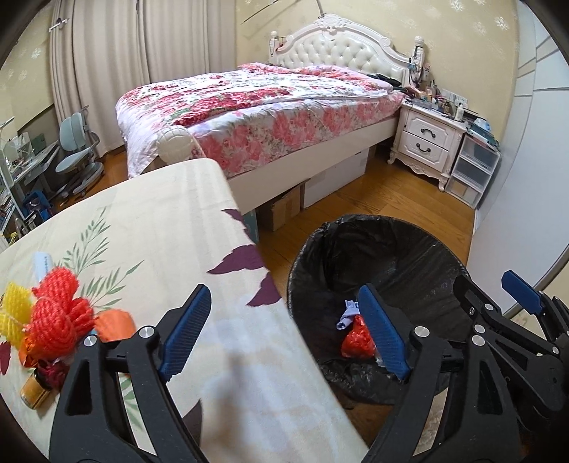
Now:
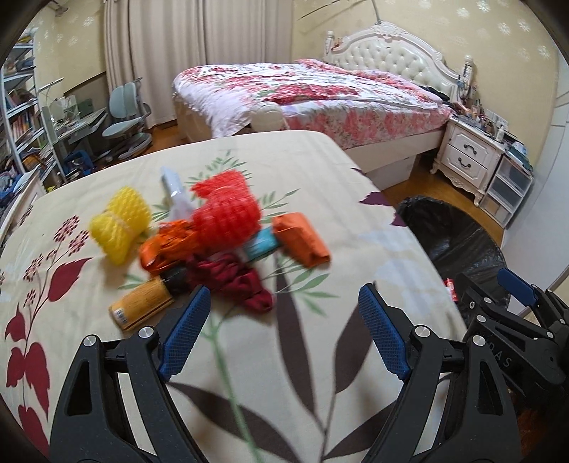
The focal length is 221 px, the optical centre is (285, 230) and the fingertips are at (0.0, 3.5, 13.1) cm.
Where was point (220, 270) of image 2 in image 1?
[53, 378]
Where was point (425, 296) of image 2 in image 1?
[282, 419]
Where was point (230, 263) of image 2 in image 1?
[59, 372]
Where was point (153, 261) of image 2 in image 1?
[26, 361]
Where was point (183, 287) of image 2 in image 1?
[47, 384]
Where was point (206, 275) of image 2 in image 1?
[50, 380]
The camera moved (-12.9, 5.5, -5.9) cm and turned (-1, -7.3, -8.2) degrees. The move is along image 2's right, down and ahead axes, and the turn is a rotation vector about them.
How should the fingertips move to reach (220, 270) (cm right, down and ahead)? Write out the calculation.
In image 1: (53, 378)
Lens distortion: too large to triangulate
Estimated depth ≈ 13.8 cm
Right of the camera ≈ -4.3 cm
Down from the camera ≈ 2.6 cm
From the fingertips = (right, down, depth) - fingertips = (-4.3, 2.6, 13.8) - (0.0, 3.5, 13.1) = (-4.3, -0.9, 0.7) cm
Between the fingers? maybe
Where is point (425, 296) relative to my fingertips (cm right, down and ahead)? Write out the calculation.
In image 1: (282, 419)
Lens distortion: too large to triangulate
Estimated depth ≈ 15.8 cm
Right of the camera ≈ 12.2 cm
Down from the camera ≈ 5.8 cm
From the fingertips = (right, down, depth) - fingertips = (12.2, 5.8, 15.8) - (0.0, 3.5, 13.1) = (12.2, 2.3, 2.7) cm
Between the fingers? no
